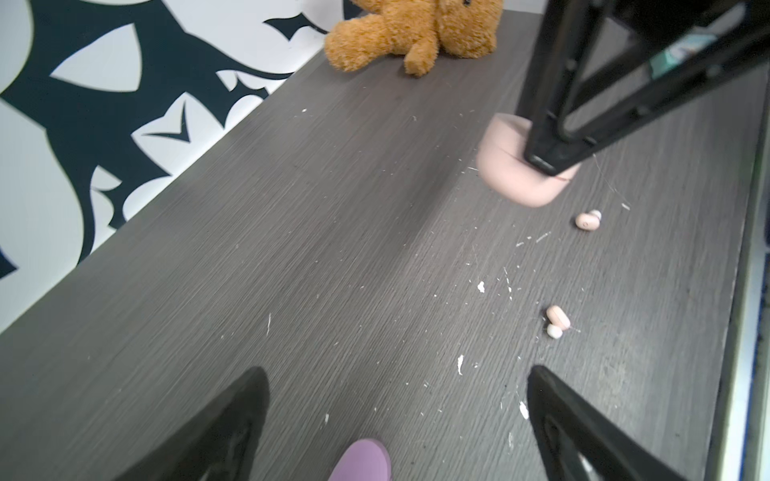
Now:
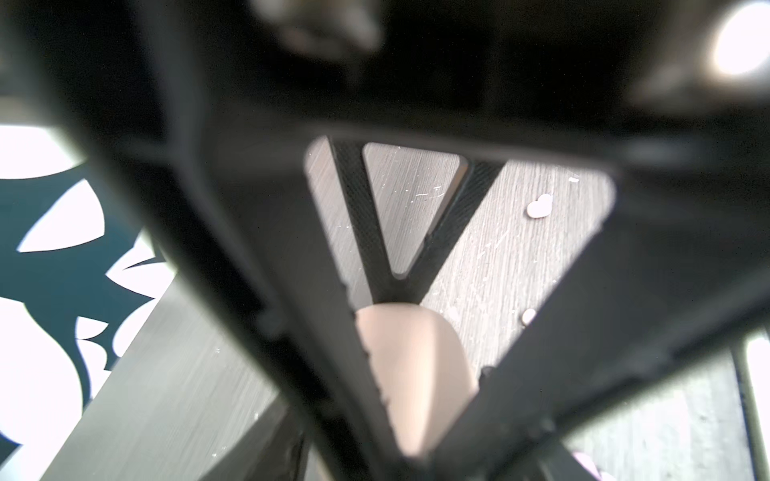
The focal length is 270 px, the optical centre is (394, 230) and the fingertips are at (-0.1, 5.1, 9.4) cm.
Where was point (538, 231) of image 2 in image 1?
[579, 241]
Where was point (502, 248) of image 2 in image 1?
[542, 245]
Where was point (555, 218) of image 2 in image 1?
[598, 235]
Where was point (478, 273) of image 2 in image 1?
[512, 259]
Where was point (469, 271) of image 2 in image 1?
[505, 254]
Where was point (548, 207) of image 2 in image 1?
[596, 223]
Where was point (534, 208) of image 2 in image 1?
[583, 219]
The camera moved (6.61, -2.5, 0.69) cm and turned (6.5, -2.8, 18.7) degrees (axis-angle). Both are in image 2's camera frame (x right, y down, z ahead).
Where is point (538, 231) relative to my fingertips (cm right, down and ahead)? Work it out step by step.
Match in image 1: (579, 241)
Lens distortion: small
Corrected for the turn = (579, 241) rotated by (-6.5, 2.8, -18.7) degrees = (597, 208)
Parallax in x = 597 - 538 = 59 px
Pixels from centre = 597 - 394 = 203 px
Depth = (focal length · move right - pixels from centre · move ahead) / parallax = (270 · 6.61 - 203 · 0.69) / 59 = (1784.7 - 140.07) / 59 = 1644.63 / 59 = 27.9 cm
Right of the camera = (x - centre x) · depth / focal length = (538 - 394) · 27.9 / 270 = 14.9 cm
Down from the camera = (y - centre y) · depth / focal length = (231 - 230) · 27.9 / 270 = 0.1 cm
From the fingertips = (right, down, depth) - fingertips = (14.9, 0.1, 27.9) - (-0.1, 5.1, 9.4) = (15.0, -5.0, 18.5) cm
Between the fingers? no
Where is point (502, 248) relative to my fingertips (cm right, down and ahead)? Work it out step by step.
Match in image 1: (542, 245)
Lens distortion: small
Corrected for the turn = (542, 245) rotated by (-6.5, 2.8, -18.7) degrees = (562, 224)
Parallax in x = 562 - 502 = 60 px
Pixels from centre = 562 - 394 = 168 px
Depth = (focal length · move right - pixels from centre · move ahead) / parallax = (270 · 6.61 - 168 · 0.69) / 60 = (1784.7 - 115.92) / 60 = 1668.78 / 60 = 27.8 cm
Right of the camera = (x - centre x) · depth / focal length = (502 - 394) · 27.8 / 270 = 11.1 cm
Down from the camera = (y - centre y) · depth / focal length = (248 - 230) · 27.8 / 270 = 1.9 cm
From the fingertips = (right, down, depth) - fingertips = (11.1, 1.9, 27.8) - (-0.1, 5.1, 9.4) = (11.2, -3.2, 18.4) cm
Between the fingers? no
